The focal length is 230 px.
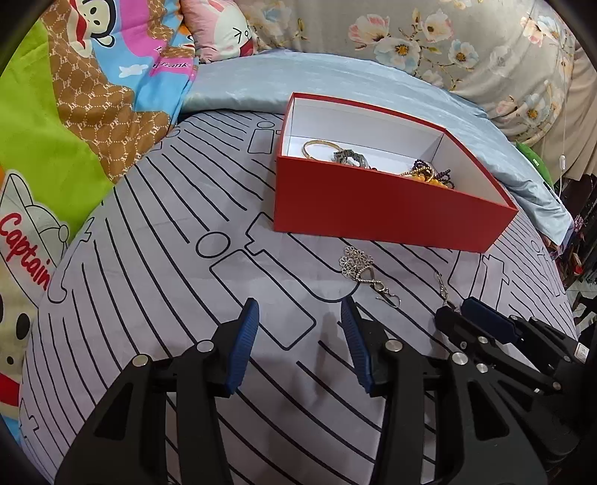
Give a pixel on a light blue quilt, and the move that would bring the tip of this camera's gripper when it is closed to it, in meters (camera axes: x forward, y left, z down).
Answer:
(336,82), offset (0.313, -0.090, -0.413)

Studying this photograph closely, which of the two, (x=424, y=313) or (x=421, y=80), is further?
(x=421, y=80)

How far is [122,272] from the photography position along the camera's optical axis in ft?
0.44

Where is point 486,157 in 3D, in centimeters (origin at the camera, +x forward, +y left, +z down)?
(32.7, -38.3, -17.2)

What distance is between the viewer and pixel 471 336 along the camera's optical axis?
0.336 feet

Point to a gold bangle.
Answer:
(317, 147)

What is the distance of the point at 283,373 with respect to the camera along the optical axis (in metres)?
0.11

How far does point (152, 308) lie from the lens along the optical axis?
0.12 meters

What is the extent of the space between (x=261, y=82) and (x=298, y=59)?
52.8 centimetres

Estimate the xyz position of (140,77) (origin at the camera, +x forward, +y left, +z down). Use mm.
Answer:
(257, 284, -297)

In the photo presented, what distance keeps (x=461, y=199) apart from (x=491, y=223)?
0.196 feet

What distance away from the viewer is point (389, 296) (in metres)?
0.15

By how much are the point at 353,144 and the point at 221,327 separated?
289mm

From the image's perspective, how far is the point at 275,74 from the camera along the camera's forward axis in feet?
1.41

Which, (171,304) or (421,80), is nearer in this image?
(171,304)

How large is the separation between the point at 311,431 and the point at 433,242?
0.18 metres

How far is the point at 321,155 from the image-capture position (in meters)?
0.26

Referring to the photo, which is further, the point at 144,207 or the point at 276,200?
the point at 144,207

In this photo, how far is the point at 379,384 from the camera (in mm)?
62
